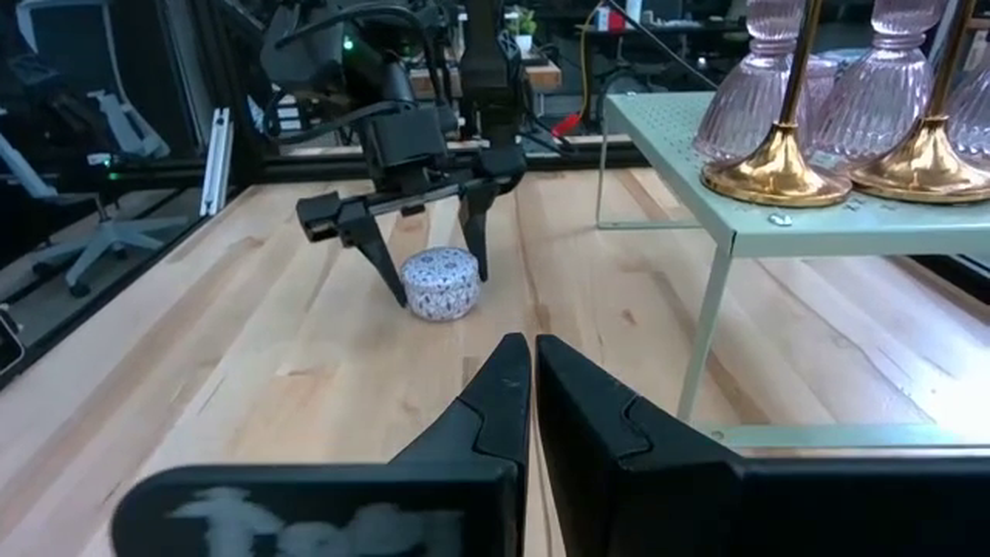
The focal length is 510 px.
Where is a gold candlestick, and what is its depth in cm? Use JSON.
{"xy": [771, 178], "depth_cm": 23.1}
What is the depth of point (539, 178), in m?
0.680
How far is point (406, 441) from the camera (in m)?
0.290
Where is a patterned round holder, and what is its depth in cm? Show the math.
Location: (441, 280)
Opposite edges: (404, 284), (478, 284)
Size in the image = 478 - 404 = 74 px
Actual size ≈ 5.6 cm
Depth = focal length · actual size / size in the image = 510 · 5.6 / 74 = 38.6 cm
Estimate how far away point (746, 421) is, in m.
0.293
